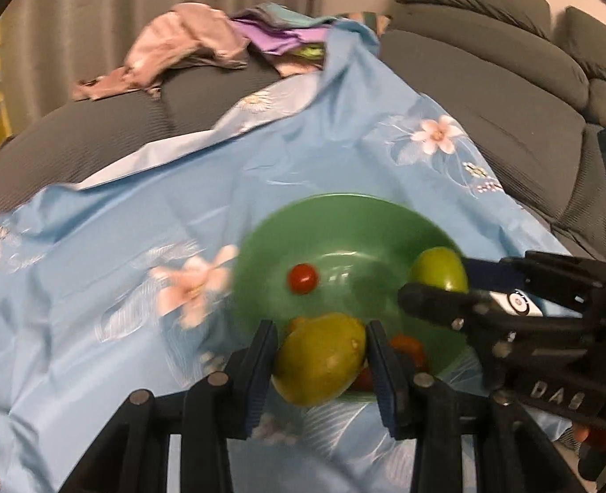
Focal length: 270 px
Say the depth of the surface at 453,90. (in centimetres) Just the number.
52.8
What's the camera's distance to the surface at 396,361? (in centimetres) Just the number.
8.3
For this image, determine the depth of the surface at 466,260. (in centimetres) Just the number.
13.7
